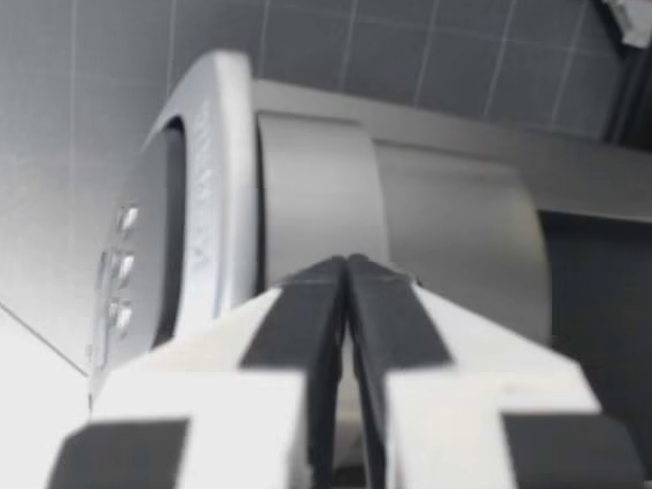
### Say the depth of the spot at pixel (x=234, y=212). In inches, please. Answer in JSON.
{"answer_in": 6.0}

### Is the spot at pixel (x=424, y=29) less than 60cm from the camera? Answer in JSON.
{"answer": true}

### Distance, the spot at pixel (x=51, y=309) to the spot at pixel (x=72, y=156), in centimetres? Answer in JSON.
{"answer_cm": 9.6}

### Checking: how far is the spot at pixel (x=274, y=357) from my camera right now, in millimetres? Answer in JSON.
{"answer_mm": 74}

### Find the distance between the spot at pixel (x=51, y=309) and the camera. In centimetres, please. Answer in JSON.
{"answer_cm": 43.6}

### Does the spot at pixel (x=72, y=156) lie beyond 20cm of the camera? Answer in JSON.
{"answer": true}

